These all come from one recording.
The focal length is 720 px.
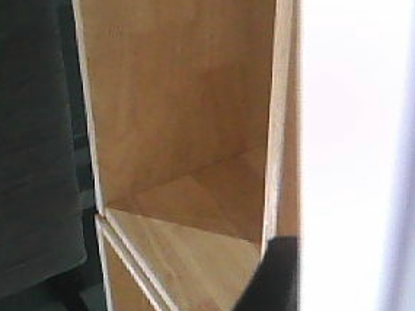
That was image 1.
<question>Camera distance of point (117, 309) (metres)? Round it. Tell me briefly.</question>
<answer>Looks like 0.8 m.</answer>
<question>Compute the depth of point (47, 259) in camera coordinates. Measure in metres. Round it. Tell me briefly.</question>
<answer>The camera is 1.4 m from point (47, 259).</answer>
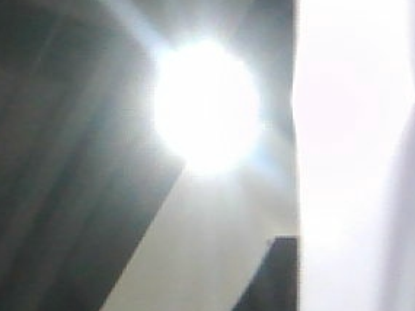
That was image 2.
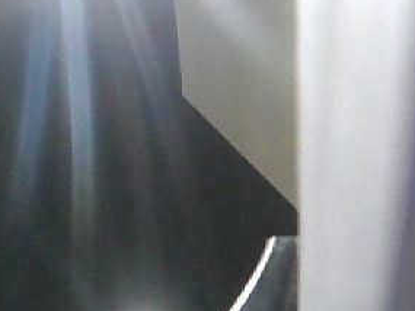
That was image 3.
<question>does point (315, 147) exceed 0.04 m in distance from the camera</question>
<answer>Yes</answer>
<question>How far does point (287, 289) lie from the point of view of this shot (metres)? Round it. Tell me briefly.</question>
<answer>Maybe 0.1 m.</answer>
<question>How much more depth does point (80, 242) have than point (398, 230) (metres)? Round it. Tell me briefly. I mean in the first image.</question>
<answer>About 1.4 m further away.</answer>
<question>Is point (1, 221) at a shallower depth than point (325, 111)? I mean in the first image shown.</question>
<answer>No</answer>
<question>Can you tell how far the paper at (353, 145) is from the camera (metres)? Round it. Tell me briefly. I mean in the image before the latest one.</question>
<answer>Looks like 0.1 m.</answer>
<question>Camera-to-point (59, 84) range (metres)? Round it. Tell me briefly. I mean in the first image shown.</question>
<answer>Roughly 1.3 m.</answer>
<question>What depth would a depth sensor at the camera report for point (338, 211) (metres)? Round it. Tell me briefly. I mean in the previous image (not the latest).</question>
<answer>The camera is 0.1 m from point (338, 211).</answer>
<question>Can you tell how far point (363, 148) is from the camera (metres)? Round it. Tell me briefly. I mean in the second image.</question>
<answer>The camera is 0.1 m from point (363, 148).</answer>
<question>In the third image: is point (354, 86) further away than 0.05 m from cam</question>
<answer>Yes</answer>
